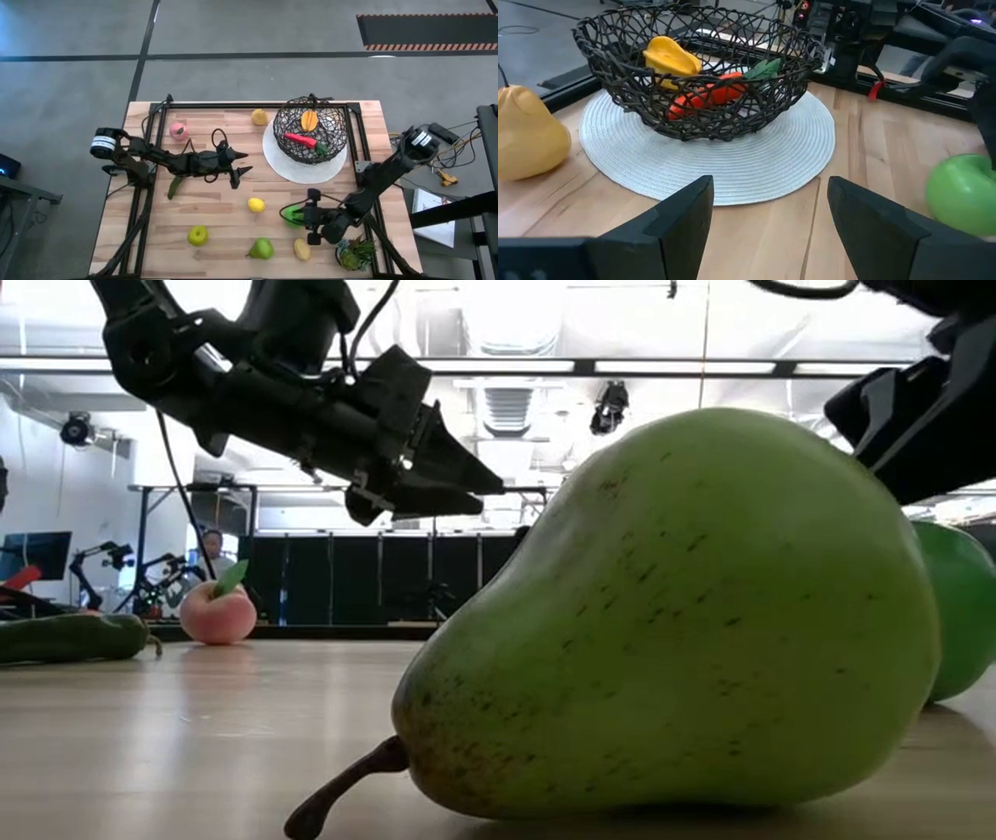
Horizontally, the basket at (699, 78) is offset from the gripper to the left.
To point right at the basket at (699, 78), the image-frame shift for the gripper is up.
Along where the gripper points, the separation between its tips and the basket at (699, 78) is 14.8 centimetres.
